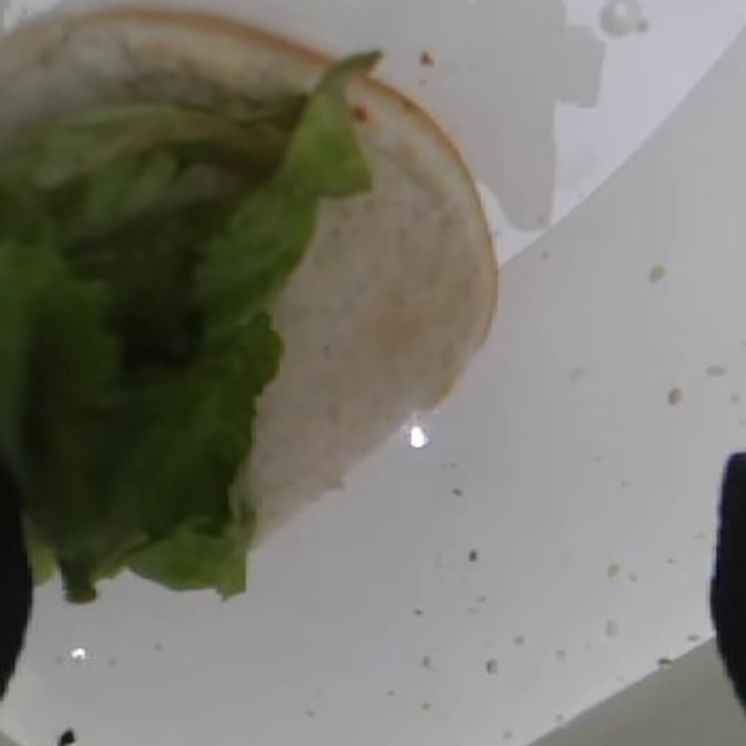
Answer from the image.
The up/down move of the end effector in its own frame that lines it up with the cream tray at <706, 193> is 21 mm up.
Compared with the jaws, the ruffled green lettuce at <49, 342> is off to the left.
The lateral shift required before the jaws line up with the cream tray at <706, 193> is 54 mm to the right.
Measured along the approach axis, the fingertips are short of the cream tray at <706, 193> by 59 mm.
